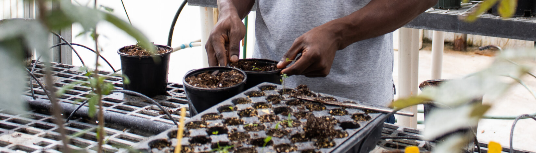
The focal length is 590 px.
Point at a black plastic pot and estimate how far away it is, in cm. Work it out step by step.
Pixel: (210, 94)
Endpoints: (186, 95), (246, 79)
Size in pixels = √((246 − 186)² + (95 − 79)²) = 62 px
Real size ≈ 15.5 cm
Distance = focal length × real size / size in pixels = 590 × 15.5 / 62 = 147.5 cm
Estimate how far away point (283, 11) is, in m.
1.966
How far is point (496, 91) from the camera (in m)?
0.671
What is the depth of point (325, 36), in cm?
169.0
